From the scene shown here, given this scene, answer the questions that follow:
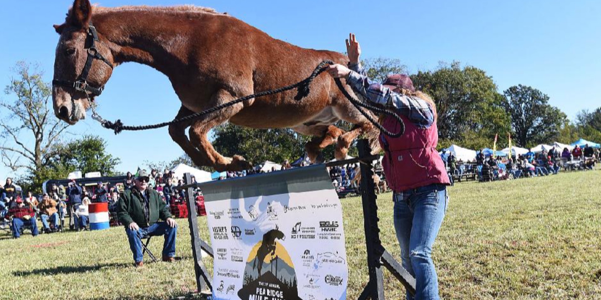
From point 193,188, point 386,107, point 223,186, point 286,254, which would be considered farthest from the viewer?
point 193,188

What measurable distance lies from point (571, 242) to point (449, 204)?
7270 millimetres

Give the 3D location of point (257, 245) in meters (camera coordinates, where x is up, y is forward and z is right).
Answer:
(-0.95, 4.52, -0.42)

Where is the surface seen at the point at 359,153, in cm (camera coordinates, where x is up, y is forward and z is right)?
(-3, 348, 45)

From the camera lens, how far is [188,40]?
4.04 meters

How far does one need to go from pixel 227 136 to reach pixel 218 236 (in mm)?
38655

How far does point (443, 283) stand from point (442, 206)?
2.14m

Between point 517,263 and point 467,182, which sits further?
point 467,182

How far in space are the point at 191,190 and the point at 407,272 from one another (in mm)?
3310

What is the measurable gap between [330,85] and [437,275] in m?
2.79

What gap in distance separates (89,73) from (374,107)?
8.23ft

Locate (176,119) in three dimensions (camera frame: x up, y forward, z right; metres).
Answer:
(0.29, 4.28, -1.16)

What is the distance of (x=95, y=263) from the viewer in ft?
30.7

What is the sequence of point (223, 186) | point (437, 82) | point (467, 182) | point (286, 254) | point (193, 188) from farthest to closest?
point (437, 82), point (467, 182), point (193, 188), point (223, 186), point (286, 254)

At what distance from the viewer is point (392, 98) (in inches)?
131

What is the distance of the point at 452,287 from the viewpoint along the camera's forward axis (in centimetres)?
506

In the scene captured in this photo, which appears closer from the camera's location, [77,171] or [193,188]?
[193,188]

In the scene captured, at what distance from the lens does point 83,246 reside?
41.0 ft

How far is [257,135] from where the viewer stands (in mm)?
40399

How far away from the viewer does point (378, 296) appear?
3.49 meters

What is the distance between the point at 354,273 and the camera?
6.02m

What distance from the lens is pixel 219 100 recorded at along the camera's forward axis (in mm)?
3910
